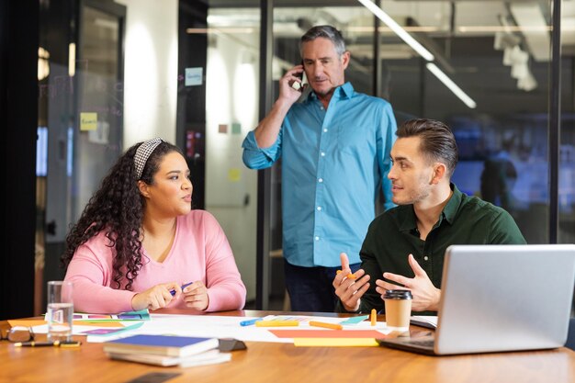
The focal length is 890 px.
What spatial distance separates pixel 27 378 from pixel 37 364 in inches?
6.0

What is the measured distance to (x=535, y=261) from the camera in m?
2.15

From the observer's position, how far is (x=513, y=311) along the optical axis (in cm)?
218

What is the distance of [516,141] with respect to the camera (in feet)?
16.2

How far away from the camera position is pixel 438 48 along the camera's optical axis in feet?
16.6

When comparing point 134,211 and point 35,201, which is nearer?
point 134,211

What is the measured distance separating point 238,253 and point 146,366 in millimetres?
3219

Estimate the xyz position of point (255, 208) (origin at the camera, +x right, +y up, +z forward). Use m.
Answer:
(-0.18, -0.10, 5.14)

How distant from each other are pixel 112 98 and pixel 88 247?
7.94 ft

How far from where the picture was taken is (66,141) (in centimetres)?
557

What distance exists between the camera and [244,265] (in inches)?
203

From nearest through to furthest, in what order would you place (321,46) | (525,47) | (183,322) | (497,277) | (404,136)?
(497,277)
(183,322)
(404,136)
(321,46)
(525,47)

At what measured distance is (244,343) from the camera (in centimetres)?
222

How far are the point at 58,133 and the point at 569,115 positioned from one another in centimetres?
305

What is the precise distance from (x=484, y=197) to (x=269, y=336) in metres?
2.90

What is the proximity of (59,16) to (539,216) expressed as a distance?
315cm

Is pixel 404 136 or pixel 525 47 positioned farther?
pixel 525 47

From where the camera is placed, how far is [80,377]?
1864mm

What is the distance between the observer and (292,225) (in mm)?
4199

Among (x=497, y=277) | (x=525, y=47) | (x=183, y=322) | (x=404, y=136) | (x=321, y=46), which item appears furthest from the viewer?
(x=525, y=47)

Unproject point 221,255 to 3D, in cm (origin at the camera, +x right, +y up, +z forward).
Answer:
(-25, -24, 334)

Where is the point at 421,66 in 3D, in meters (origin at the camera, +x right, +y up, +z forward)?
(0.76, 0.71, 5.05)

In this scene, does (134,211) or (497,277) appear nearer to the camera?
(497,277)
